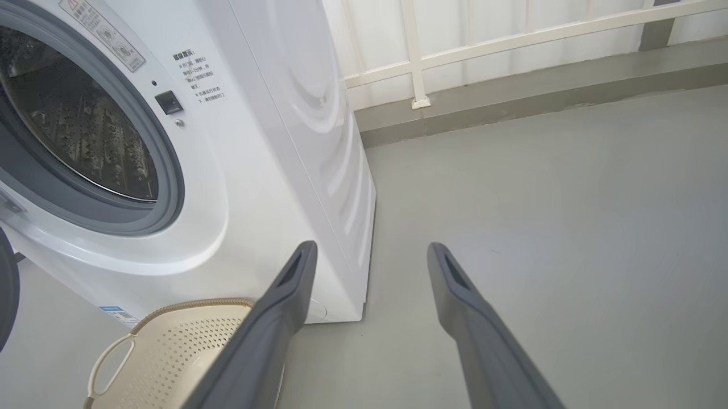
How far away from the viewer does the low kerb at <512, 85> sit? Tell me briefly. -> It's 37.3 inches away.
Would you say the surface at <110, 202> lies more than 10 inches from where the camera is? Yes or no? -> Yes
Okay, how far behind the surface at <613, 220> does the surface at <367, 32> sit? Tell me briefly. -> Estimated 15.6 inches.
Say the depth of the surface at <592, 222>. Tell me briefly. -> Close to 20.5 inches.
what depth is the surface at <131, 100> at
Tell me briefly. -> Roughly 11.2 inches.
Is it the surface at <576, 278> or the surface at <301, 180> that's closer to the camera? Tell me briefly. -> The surface at <301, 180>, by the look of it.
